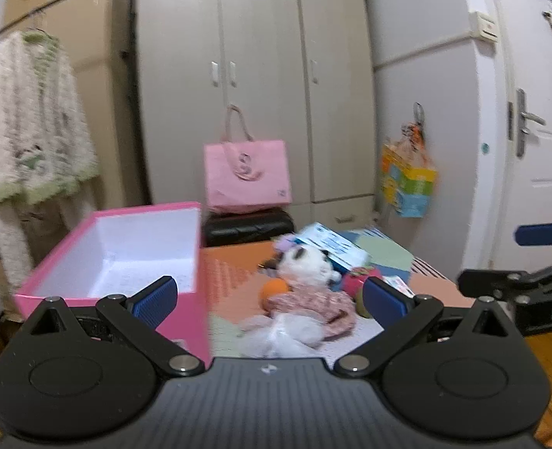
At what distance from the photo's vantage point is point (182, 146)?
1.100 metres

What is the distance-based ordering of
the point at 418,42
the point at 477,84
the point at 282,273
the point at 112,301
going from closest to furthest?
the point at 112,301, the point at 282,273, the point at 477,84, the point at 418,42

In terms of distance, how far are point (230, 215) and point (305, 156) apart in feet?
1.373

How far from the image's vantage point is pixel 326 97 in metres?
1.180

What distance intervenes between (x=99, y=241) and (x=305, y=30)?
1152 mm

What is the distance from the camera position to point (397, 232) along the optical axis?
1259 mm

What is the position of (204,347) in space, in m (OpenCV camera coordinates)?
(-0.070, 0.122, 0.261)

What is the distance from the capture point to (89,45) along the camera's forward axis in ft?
3.005

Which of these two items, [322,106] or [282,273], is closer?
[282,273]

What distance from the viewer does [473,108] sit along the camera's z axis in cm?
67.7

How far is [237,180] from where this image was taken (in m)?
1.080

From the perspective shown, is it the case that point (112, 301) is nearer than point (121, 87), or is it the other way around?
point (112, 301)

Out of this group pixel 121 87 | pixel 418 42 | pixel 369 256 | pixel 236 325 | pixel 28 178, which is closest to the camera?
pixel 236 325

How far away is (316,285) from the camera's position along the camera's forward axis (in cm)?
38.5

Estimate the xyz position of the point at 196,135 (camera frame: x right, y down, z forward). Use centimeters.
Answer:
(-32.0, -35.8, 110.0)

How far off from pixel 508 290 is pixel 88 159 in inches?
50.17

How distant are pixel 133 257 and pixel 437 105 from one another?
1032 mm

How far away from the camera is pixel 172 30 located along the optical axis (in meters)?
0.923

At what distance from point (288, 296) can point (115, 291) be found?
0.946 feet

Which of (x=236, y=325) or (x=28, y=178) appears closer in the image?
(x=236, y=325)

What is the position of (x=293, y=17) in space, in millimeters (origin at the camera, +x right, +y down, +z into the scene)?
(83, -891, 1018)

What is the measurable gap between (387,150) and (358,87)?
368 mm

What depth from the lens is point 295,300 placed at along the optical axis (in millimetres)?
318
